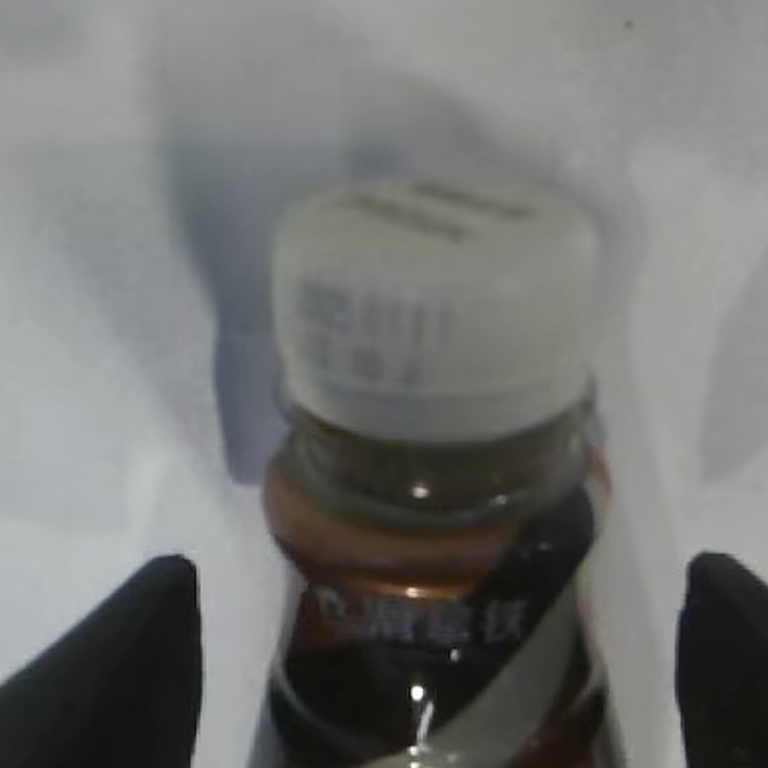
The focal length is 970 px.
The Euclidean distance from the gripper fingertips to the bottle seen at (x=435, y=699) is 2.4 centimetres.
